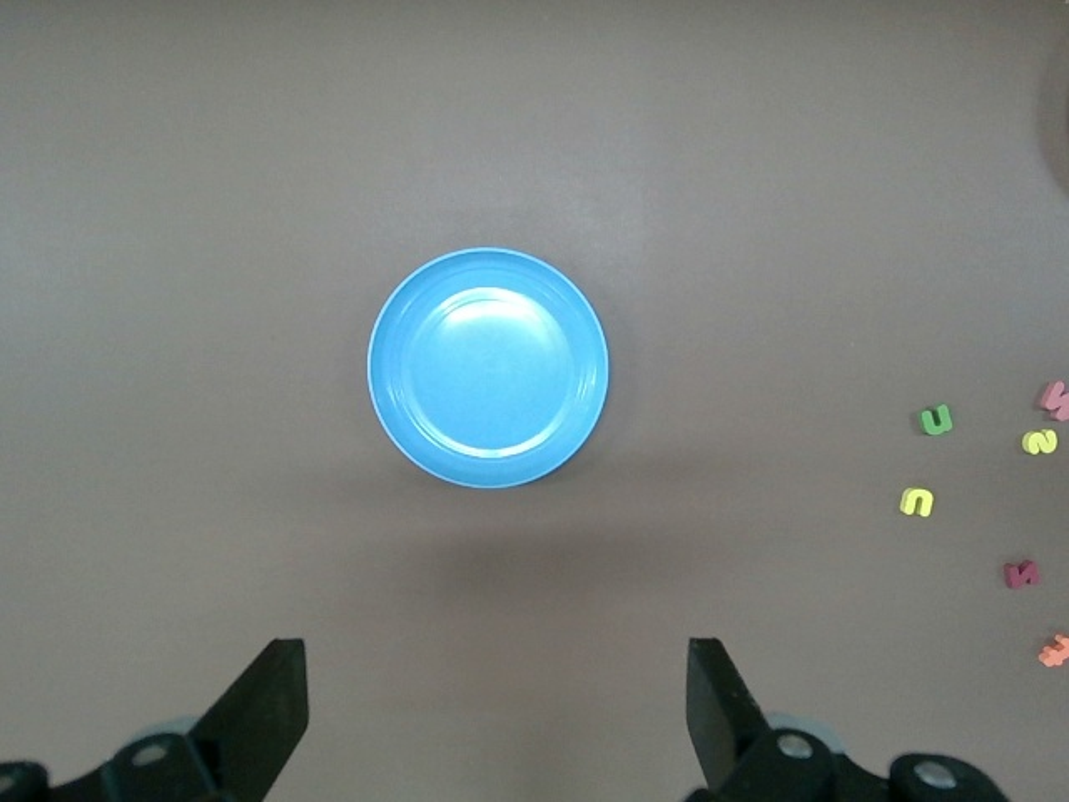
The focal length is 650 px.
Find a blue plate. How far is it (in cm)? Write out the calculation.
Position in the image: (488, 355)
Opposite edges: (368, 367), (607, 367)
Span in the image = 607 - 368 = 239 px
Real span ≈ 19.6 cm
Distance = focal length × real span / span in the image = 650 × 19.6 / 239 = 53.3 cm
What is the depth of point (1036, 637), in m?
0.587
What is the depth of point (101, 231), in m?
0.537
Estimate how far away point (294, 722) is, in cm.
14.3
